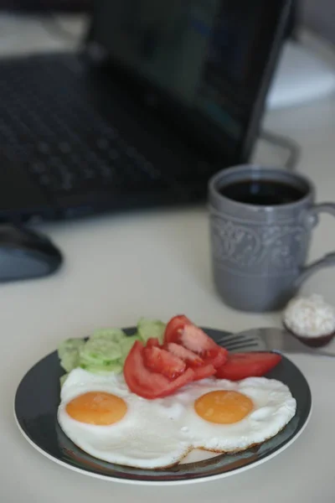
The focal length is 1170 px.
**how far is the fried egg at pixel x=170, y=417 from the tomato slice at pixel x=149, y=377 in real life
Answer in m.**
~0.038 metres

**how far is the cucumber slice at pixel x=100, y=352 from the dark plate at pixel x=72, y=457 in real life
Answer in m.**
~0.107 metres

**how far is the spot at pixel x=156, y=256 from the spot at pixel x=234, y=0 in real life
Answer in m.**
~0.291 metres

